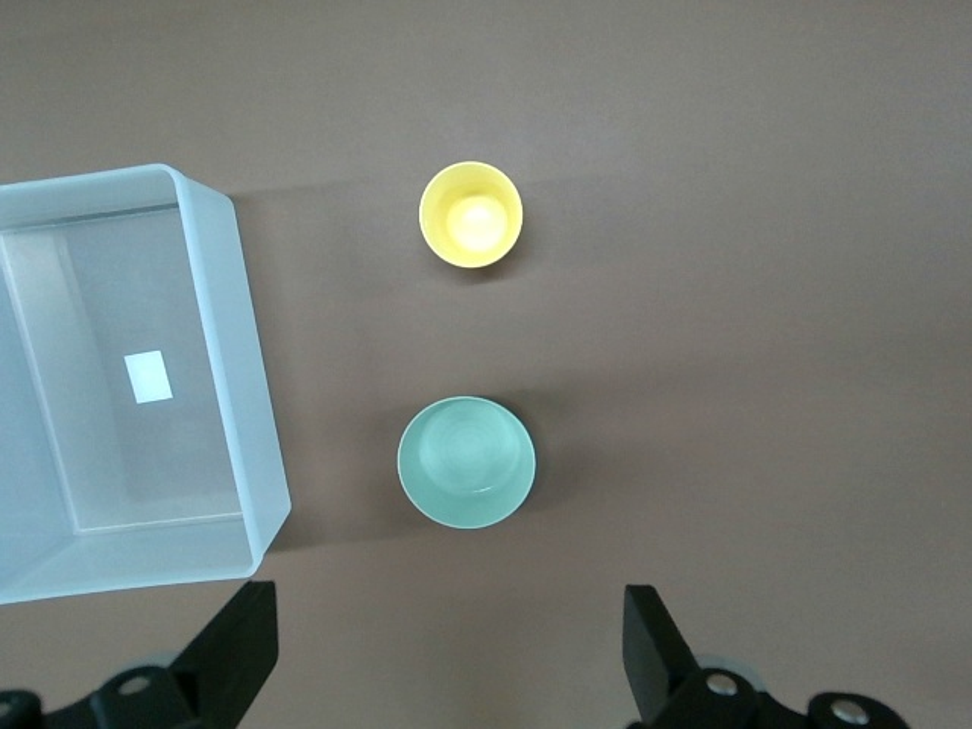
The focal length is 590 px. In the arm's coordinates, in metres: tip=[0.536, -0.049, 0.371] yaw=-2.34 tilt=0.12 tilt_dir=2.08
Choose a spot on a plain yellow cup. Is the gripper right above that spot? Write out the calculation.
Plain yellow cup: pixel (471, 208)
Where the gripper would land: (494, 354)
Gap right in the image: about -0.018 m
Gap up in the image: about 0.129 m
Image right, in the arm's axes = (cos(yaw), sin(yaw)) = (cos(-2.34), sin(-2.34)) = (-0.696, -0.718)
Image up, in the arm's axes = (-sin(yaw), cos(yaw)) = (0.718, -0.696)
Move = gap right * image right + gap up * image up = -0.018 * (-0.696, -0.718) + 0.129 * (0.718, -0.696) = (0.105, -0.077) m
New position = tip + move = (0.536, -0.049) + (0.105, -0.077) = (0.641, -0.126) m
Length of the move = sqrt(0.105^2 + (-0.077)^2) = 0.130 m
Lined up (within 0.02 m)? 0.130 >= 0.02, so no
